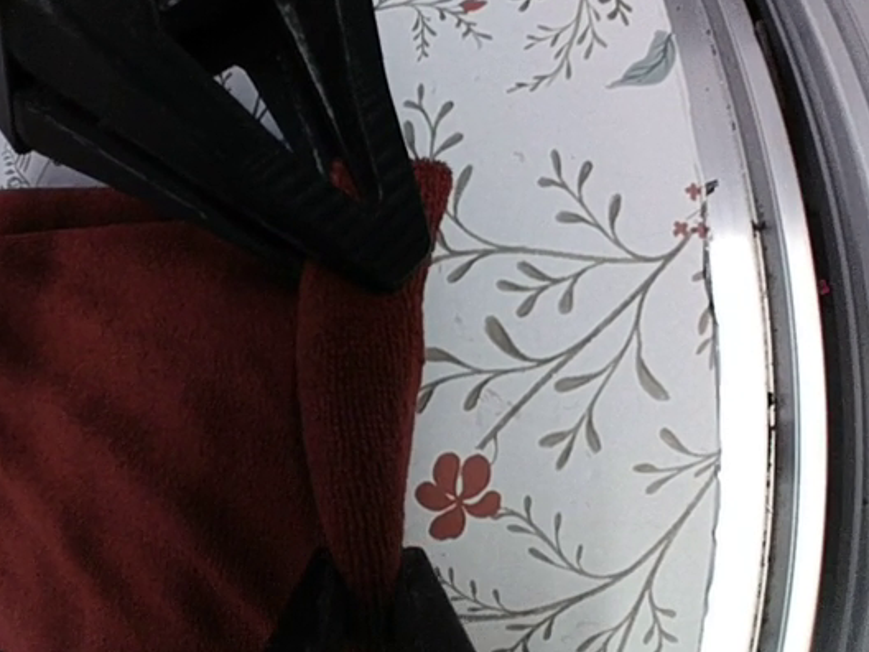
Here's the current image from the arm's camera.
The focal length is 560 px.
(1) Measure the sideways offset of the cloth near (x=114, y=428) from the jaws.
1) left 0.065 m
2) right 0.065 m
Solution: 1)
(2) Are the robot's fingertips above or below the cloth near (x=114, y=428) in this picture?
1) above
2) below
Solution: 2)
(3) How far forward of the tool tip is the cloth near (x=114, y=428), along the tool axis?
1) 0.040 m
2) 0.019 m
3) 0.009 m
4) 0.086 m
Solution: 1)
